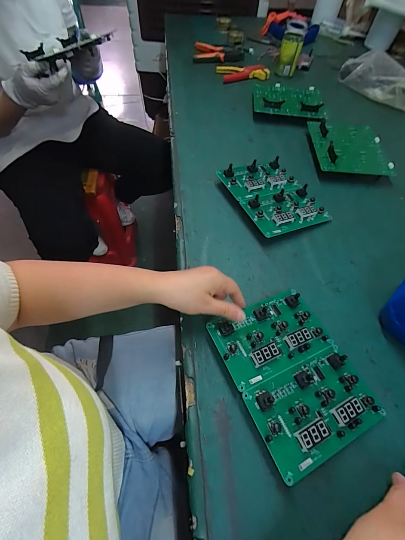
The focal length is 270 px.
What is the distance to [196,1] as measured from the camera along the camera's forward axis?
1.241 meters

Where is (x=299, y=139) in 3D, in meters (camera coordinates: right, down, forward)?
(0.250, -0.336, 0.686)

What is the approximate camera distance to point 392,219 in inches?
21.51

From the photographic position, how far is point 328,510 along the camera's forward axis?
0.981 ft

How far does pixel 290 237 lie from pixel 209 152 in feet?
0.982

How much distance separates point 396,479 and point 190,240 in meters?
0.418

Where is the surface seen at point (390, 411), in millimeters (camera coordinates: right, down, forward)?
(248, 186, 361)

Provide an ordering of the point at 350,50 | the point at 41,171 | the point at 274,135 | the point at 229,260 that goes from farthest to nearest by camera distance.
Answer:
1. the point at 350,50
2. the point at 41,171
3. the point at 274,135
4. the point at 229,260

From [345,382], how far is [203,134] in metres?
0.620

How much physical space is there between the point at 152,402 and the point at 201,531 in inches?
6.57

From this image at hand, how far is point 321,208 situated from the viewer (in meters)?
0.536

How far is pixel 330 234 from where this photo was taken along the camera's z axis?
52.3cm

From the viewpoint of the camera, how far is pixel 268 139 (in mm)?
691

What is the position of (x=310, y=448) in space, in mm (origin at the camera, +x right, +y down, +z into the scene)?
(122, 201, 308)

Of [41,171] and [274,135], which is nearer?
[274,135]

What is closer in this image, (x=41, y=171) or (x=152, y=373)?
(x=152, y=373)

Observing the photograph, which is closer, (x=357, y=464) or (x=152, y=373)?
(x=357, y=464)

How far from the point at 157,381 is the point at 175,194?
365 millimetres

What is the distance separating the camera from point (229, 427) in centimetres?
34.0

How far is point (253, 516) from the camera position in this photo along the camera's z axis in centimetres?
29.3

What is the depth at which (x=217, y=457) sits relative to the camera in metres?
0.321

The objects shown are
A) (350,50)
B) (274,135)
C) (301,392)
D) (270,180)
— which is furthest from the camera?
(350,50)

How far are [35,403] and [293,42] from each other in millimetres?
1073
